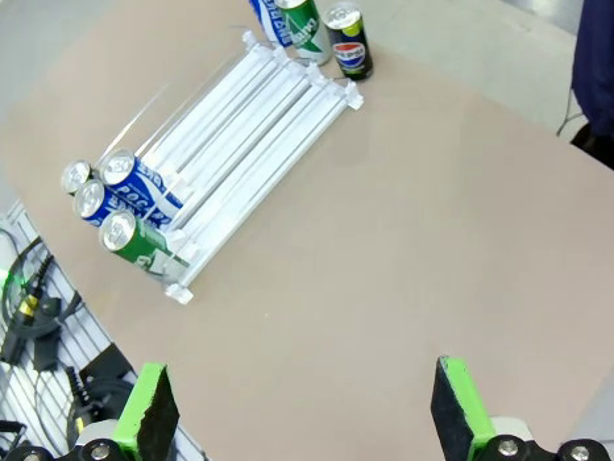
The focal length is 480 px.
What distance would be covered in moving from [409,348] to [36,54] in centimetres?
296.9

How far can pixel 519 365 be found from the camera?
48.3cm

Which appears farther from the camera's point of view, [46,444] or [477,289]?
[46,444]

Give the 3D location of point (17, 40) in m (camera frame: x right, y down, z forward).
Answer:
(-2.014, -1.307, 2.719)

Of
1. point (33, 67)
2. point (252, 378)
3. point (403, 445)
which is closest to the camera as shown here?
point (403, 445)

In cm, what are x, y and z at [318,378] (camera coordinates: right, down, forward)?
(1.3, 17.4, 54.4)

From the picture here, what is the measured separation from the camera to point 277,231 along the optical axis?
62.9cm

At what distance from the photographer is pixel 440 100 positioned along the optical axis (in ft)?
2.072

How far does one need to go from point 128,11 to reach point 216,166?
0.539 meters

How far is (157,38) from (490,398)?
2.768 ft

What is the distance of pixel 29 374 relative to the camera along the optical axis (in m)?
0.843

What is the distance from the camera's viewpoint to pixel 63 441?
76.0 centimetres

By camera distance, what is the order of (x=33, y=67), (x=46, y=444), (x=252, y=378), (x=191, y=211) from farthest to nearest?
1. (x=33, y=67)
2. (x=46, y=444)
3. (x=191, y=211)
4. (x=252, y=378)

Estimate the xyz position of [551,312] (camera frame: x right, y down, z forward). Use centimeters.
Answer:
(27.8, 9.5, 49.3)

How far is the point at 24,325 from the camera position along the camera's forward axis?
0.856 meters

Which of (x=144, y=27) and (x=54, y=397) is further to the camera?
(x=144, y=27)

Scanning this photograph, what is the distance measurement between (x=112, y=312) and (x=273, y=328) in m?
0.256

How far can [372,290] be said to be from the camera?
56.5cm

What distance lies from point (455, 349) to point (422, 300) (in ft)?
0.227

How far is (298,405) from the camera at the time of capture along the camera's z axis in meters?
0.538

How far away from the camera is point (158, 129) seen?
0.763m

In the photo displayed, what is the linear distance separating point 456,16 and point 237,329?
1.710 m
